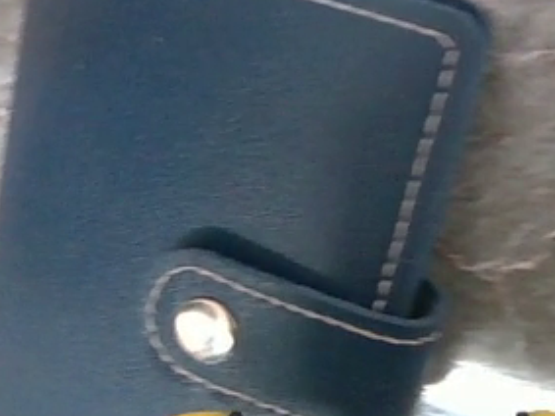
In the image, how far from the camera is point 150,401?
0.12m

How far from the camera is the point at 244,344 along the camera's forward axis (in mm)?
111

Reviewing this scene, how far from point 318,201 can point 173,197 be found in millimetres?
23

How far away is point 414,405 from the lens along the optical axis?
4.27 inches

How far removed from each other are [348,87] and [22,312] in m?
0.07

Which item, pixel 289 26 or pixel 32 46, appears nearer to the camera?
pixel 289 26

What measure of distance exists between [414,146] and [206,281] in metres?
0.04

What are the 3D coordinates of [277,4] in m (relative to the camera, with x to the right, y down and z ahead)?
(0.000, -0.027, 0.100)

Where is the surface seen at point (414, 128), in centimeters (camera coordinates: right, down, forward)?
(1.7, -1.0, 9.6)

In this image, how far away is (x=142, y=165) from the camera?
117 mm

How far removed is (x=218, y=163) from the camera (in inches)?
4.33

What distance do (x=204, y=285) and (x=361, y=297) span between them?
23mm

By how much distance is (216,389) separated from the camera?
0.12 meters

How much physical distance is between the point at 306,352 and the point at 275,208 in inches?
0.79

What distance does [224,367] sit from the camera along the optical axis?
0.11m

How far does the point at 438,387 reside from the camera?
0.12 m

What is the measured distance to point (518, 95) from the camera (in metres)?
0.11

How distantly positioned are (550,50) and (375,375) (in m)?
0.05

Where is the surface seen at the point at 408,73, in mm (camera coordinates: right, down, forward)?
(17, -17, 94)

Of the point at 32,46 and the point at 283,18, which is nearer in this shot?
the point at 283,18
